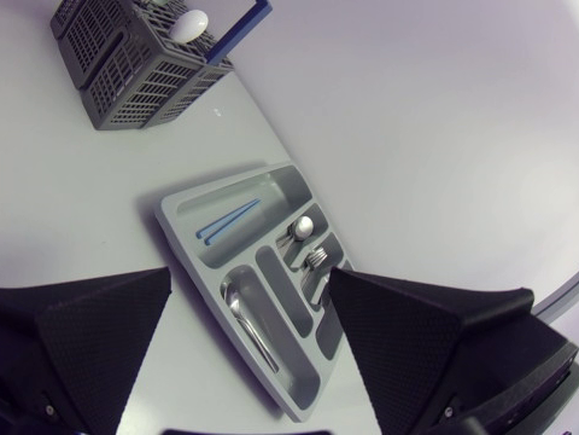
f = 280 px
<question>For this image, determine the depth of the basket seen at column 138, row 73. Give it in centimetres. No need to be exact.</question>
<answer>19 centimetres.</answer>
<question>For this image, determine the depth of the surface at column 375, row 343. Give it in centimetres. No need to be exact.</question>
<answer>7 centimetres.</answer>
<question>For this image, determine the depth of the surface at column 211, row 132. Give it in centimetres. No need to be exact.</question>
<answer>43 centimetres.</answer>
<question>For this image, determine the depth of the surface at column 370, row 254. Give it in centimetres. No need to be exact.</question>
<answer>77 centimetres.</answer>
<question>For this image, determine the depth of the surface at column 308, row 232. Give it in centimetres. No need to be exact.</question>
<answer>52 centimetres.</answer>
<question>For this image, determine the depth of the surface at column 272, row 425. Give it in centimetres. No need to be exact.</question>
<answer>25 centimetres.</answer>
